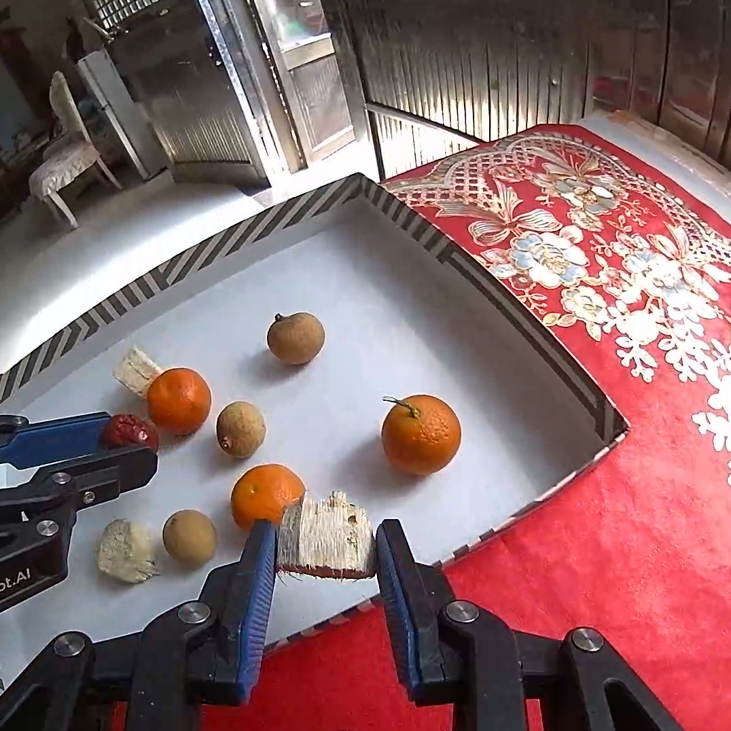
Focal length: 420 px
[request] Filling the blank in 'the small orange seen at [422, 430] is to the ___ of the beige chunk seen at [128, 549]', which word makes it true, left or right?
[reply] Right.
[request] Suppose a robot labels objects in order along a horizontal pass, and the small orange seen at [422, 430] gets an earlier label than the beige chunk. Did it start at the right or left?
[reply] Right.
